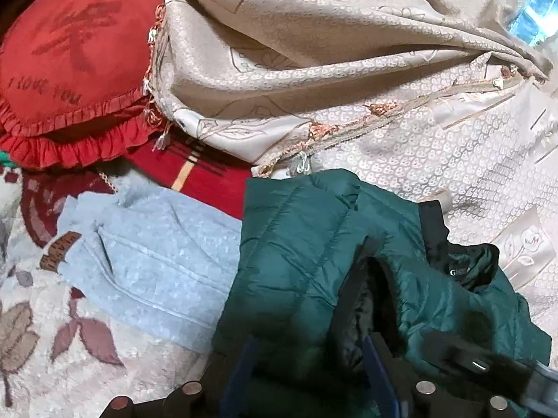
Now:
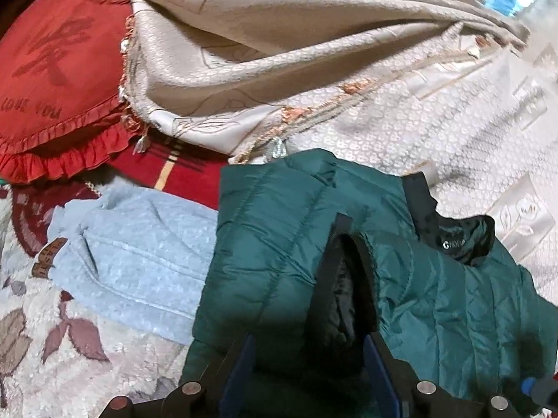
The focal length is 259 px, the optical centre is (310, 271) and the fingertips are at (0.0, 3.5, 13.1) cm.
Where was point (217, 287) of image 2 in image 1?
[242, 303]
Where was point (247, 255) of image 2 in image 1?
[273, 274]
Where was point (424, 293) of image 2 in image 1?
[433, 316]
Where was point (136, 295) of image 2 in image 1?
[154, 301]
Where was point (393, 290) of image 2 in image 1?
[411, 314]
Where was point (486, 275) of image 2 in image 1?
[487, 302]
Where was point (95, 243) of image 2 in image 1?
[112, 243]
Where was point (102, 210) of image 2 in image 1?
[119, 208]
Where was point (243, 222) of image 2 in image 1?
[270, 241]
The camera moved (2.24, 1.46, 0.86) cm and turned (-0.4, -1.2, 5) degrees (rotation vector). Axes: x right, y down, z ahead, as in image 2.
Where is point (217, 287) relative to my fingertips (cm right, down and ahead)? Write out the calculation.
Match in image 1: (242, 303)
Lens distortion: small
With the camera's turn undone = (242, 303) rotated by (0.4, 1.2, -5) degrees = (251, 307)
Parallax in x = 251 − 217 = 34 px
Pixels from centre = 251 − 310 = -59 px
Depth = (focal length × move right − pixels from centre × move ahead) ÷ parallax = (259 × 2.24 − (-59) × 0.86) ÷ 34 = (580.16 − (-50.74)) ÷ 34 = 630.9 ÷ 34 = 18.6 cm
Right of the camera ≈ -7.0 cm
Down from the camera ≈ 1.2 cm
From the fingertips = (right, down, depth) − fingertips = (-7.0, 1.2, 18.6) − (0.0, 3.5, 13.1) = (-7.0, -2.3, 5.5) cm
Is that point where the fingertips would close? no
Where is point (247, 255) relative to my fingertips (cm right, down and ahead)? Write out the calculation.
Match in image 1: (273, 274)
Lens distortion: small
With the camera's turn undone = (273, 274) rotated by (0.4, 1.2, -5) degrees = (279, 275)
Parallax in x = 279 − 247 = 32 px
Pixels from centre = 279 − 310 = -31 px
Depth = (focal length × move right − pixels from centre × move ahead) ÷ parallax = (259 × 2.24 − (-31) × 0.86) ÷ 32 = (580.16 − (-26.66)) ÷ 32 = 606.82 ÷ 32 = 19.0 cm
Right of the camera = (x − centre x) × depth ÷ focal length = (247 − 310) × 19.0 ÷ 259 = -4.6 cm
Down from the camera = (y − centre y) × depth ÷ focal length = (255 − 271) × 19.0 ÷ 259 = -1.2 cm
From the fingertips = (right, down, depth) − fingertips = (-4.6, -1.2, 19.0) − (0.0, 3.5, 13.1) = (-4.6, -4.7, 5.9) cm
Is that point where the fingertips would close? no
